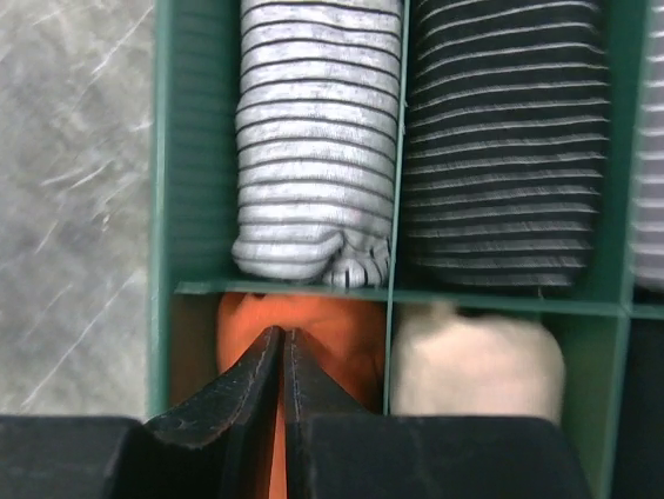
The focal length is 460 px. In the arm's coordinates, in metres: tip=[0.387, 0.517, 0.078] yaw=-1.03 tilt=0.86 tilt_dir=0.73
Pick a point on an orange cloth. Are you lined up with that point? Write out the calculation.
Orange cloth: pixel (344, 330)
Going straight down, the gripper lands at: (313, 317)
Offset right in the picture ≈ 0.021 m
Offset up in the picture ≈ 0.004 m
Picture right, in the arm's axes = (cos(yaw), sin(yaw)) = (cos(-1.03), sin(-1.03)) = (0.515, -0.857)
Picture up, in the arm's axes = (-sin(yaw), cos(yaw)) = (0.857, 0.515)
Move = offset right × picture right + offset up × picture up = 0.021 × (0.515, -0.857) + 0.004 × (0.857, 0.515) = (0.014, -0.016) m
Goal = tip + move = (0.387, 0.517) + (0.014, -0.016) = (0.401, 0.501) m
Distance to move = √(0.014² + (-0.016)²) = 0.021 m
Lined up (within 0.02 m)? 0.021 ≥ 0.02, so no
